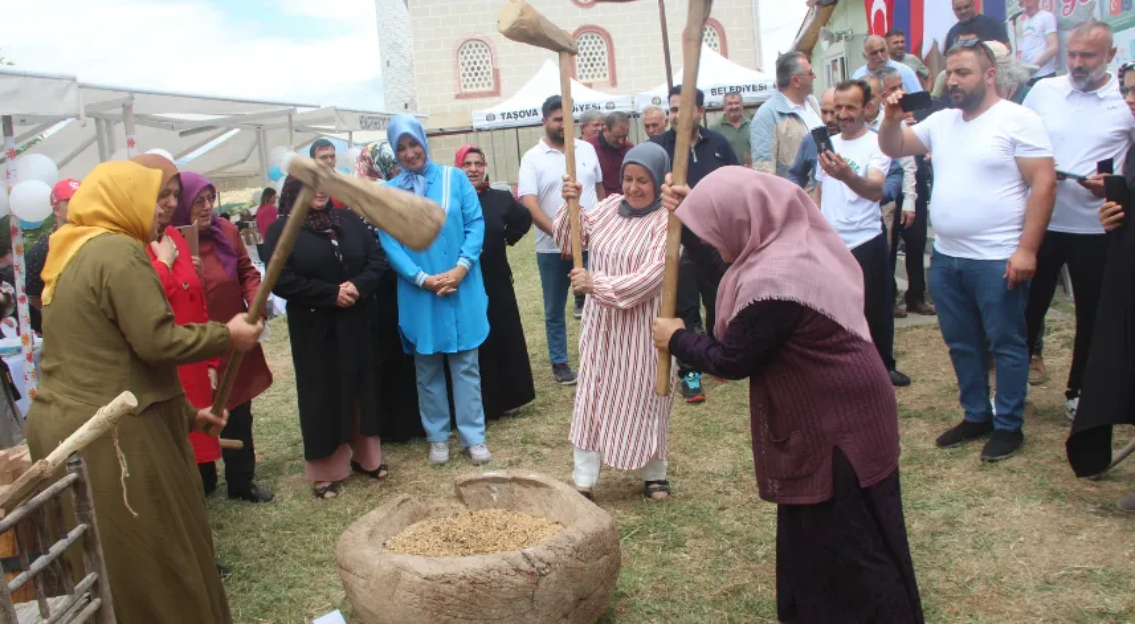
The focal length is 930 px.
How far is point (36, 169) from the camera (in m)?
6.598
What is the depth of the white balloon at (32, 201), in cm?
605.9
